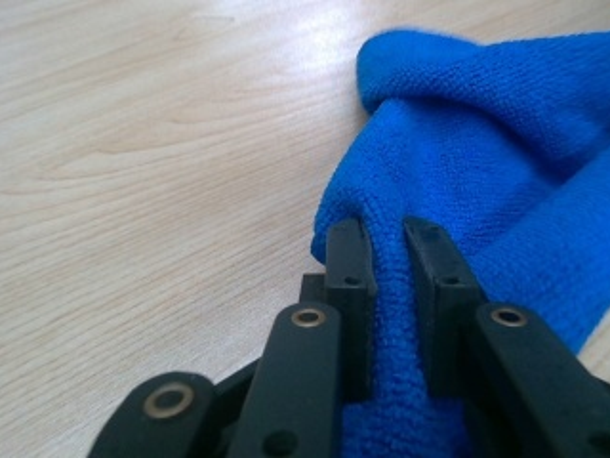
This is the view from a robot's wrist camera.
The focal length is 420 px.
Estimate the camera's range to the blue cloth at (x=525, y=163).
A) 30.1cm
B) 7.3cm
C) 14.8cm
C
What is the depth value of pixel (x=88, y=54)?
A) 20.3cm
B) 34.4cm
C) 12.0cm
D) 58.3cm
A
Is the separation between pixel (x=98, y=424) and the camera under 6.6cm?
A) No
B) Yes
A
Measured from the camera, is pixel (x=65, y=384) farther than pixel (x=27, y=226)?
A) No
B) Yes
A
Please report the distance between the lens and pixel (x=79, y=353).
A) 39.2cm
B) 13.0cm
C) 18.7cm
D) 27.1cm
B
Depth reading at pixel (x=271, y=289)?
A) 13.7cm
B) 9.6cm
C) 19.6cm
D) 28.0cm
A
I'd like the distance from the camera to pixel (x=414, y=73).
A) 7.2cm
B) 14.6cm
B
Estimate the real-world distance between pixel (x=65, y=384) and pixel (x=88, y=54).
A) 7.4cm
B) 65.5cm
C) 31.6cm
D) 15.3cm
D
